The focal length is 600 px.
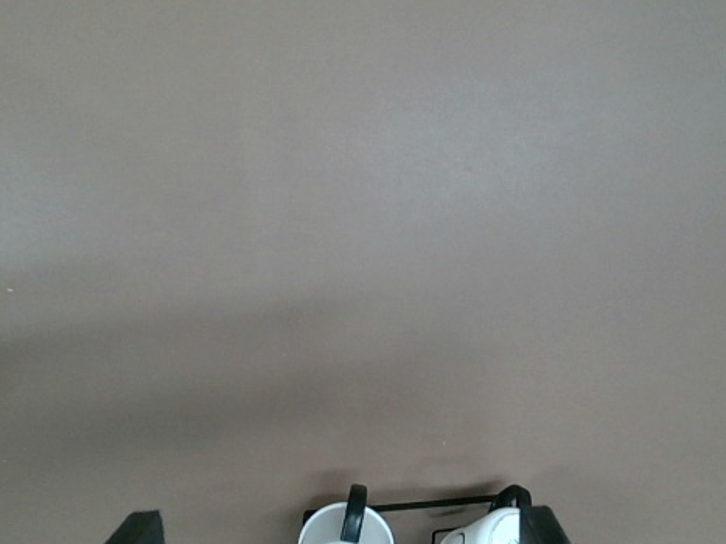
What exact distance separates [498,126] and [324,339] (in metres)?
0.28

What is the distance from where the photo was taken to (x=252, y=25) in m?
0.59

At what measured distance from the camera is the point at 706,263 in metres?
0.60

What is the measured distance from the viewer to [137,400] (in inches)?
24.75

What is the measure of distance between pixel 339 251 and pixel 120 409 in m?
0.28

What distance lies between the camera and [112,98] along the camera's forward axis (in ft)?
1.98

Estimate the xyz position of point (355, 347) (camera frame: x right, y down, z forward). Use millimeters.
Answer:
(-8, 78, 619)

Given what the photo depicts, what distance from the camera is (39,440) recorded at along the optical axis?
0.64m

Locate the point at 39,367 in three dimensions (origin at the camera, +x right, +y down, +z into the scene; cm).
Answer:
(-33.6, 10.0, 62.9)

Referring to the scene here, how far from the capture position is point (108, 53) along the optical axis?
1.967ft

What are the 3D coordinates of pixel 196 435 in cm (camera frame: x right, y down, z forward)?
(-17.4, 17.3, 63.0)

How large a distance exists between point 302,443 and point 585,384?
0.30 metres

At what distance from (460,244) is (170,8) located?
0.36 meters

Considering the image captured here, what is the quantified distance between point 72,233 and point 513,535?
50.8cm

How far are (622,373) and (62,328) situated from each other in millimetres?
581

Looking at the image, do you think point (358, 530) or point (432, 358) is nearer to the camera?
point (358, 530)

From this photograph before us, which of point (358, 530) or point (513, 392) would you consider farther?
point (513, 392)

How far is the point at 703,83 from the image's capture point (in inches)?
23.07

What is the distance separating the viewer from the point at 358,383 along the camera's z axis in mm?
622

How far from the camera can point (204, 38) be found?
596 millimetres
